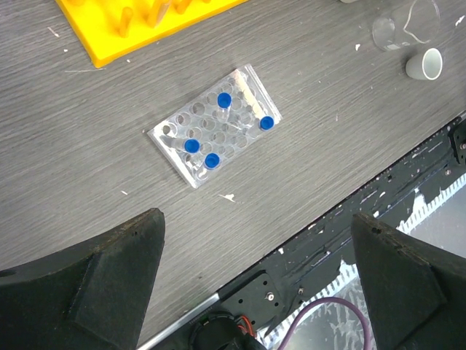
**If the gripper visits the white cup and then comes home, is the outward part of the trip rightward as seen from the wrist camera?**
Yes

**To spot the white cup near the beginning of an edge-to-edge sweep of the photo, should the sweep begin at the right or left edge?**
Right

